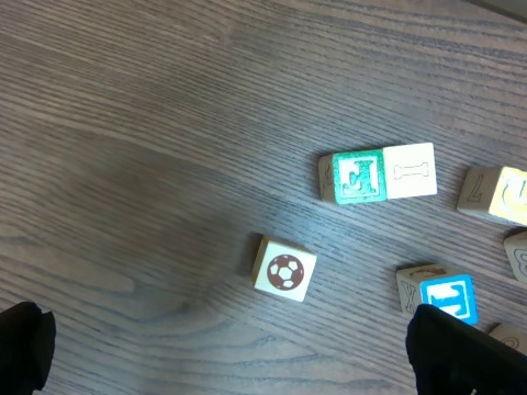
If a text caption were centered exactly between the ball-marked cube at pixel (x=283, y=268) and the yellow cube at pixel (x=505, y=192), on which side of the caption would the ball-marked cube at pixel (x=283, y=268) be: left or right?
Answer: left
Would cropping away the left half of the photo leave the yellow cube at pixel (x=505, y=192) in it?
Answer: yes
